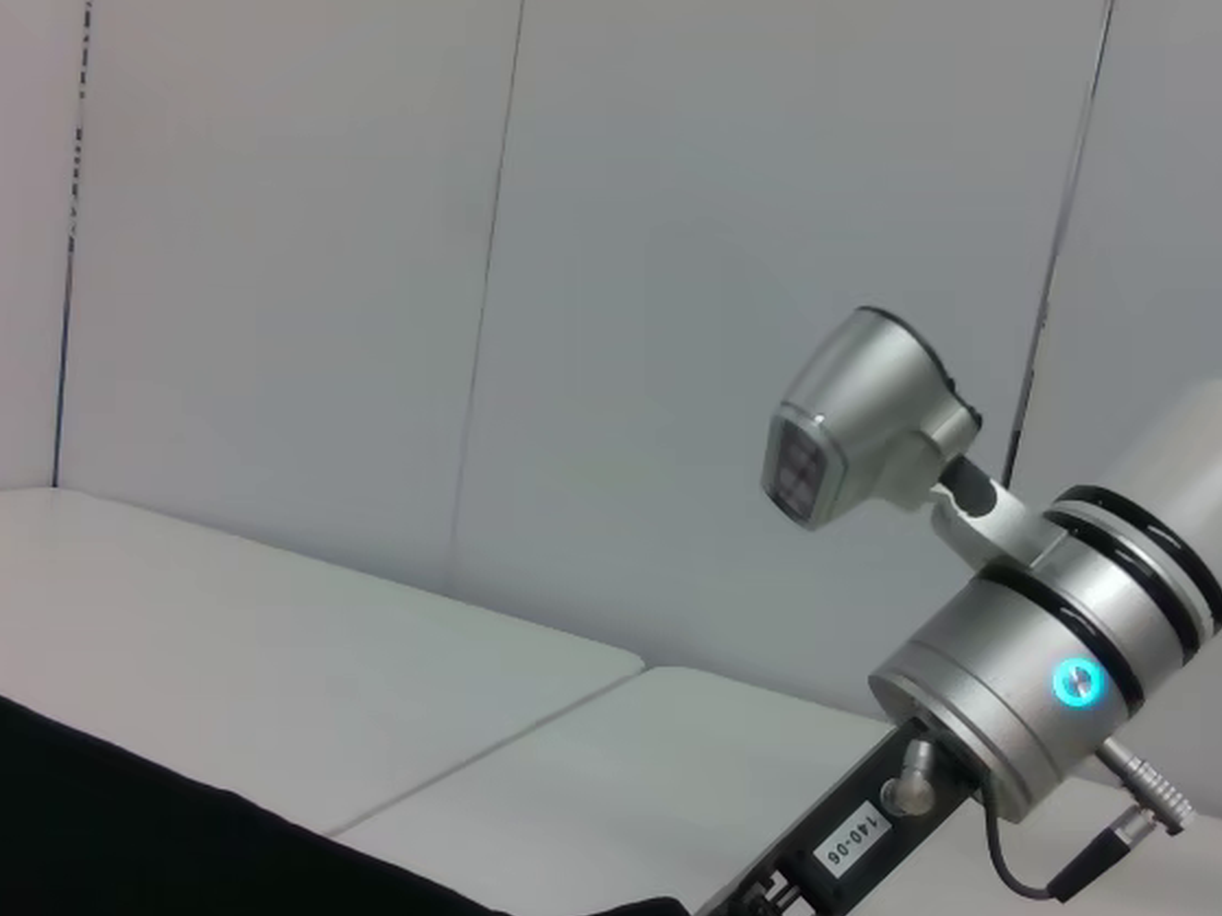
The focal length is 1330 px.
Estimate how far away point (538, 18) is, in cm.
93.2
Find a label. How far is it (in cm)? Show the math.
Location: (844, 849)
Opposite edges: (825, 866), (877, 814)
Span in pixels = sqrt((877 - 825)^2 + (866 - 814)^2) = 74 px
Actual span: about 2.3 cm
Depth = focal length * actual span / span in pixels = 1330 * 2.3 / 74 = 41.3 cm
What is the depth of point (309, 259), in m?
1.034
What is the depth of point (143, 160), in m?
1.091
